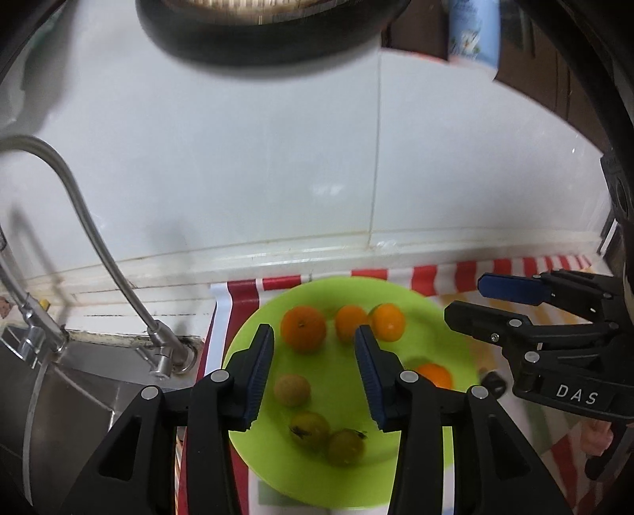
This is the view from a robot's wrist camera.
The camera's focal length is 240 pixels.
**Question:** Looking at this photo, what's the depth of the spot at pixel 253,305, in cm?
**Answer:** About 26.0 cm

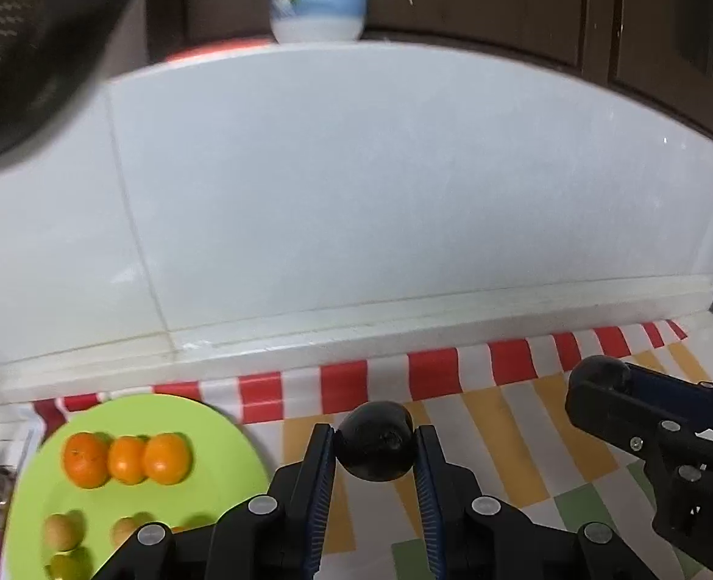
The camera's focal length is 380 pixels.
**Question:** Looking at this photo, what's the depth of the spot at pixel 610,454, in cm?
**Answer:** About 22.4 cm

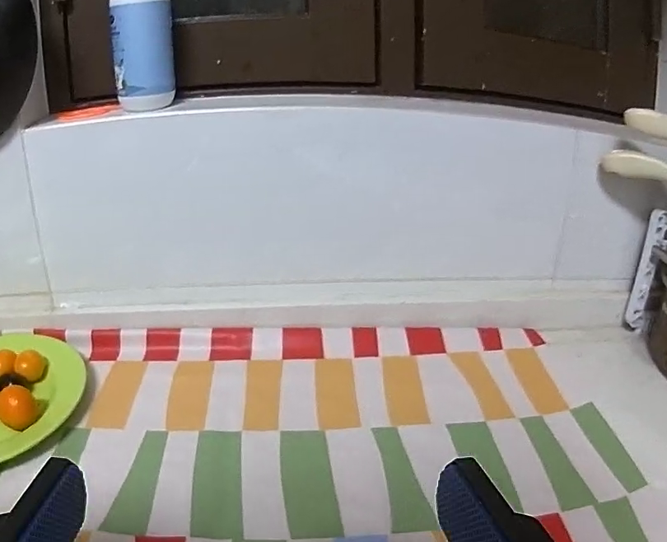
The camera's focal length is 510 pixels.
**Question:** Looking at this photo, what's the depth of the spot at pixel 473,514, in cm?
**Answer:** About 9.4 cm

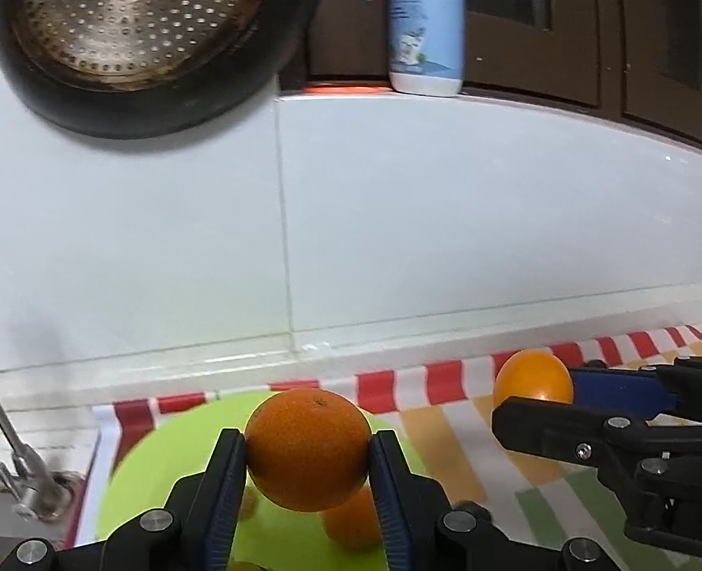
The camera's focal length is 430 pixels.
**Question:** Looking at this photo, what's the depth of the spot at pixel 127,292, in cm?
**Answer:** About 29.4 cm

